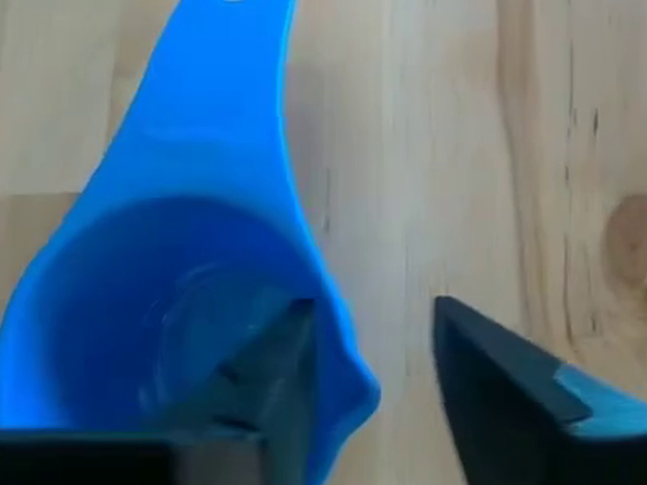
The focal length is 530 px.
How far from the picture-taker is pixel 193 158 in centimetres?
10.9

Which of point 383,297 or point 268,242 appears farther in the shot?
point 383,297

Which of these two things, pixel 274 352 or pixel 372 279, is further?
pixel 372 279

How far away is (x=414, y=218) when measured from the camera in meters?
0.144

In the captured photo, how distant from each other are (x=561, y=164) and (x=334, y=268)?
0.221 feet

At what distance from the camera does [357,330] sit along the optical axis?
142mm

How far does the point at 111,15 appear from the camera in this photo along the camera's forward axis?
0.571 ft

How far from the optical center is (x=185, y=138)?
11.0cm

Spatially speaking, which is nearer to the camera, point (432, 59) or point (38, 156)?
point (432, 59)

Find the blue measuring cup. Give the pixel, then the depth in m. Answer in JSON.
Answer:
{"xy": [175, 325], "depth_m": 0.148}

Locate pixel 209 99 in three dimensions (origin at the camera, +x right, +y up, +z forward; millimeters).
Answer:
(-24, 31, 113)

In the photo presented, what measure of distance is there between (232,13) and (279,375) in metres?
0.090

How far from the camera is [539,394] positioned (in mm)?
65

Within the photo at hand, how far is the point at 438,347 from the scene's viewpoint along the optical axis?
10.1cm

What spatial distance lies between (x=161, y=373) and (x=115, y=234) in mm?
49

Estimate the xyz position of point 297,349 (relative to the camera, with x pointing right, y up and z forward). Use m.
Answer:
(-0.004, -0.016, 0.080)

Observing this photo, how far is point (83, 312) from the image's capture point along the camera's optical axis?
0.393 feet

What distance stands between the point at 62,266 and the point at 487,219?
0.104m
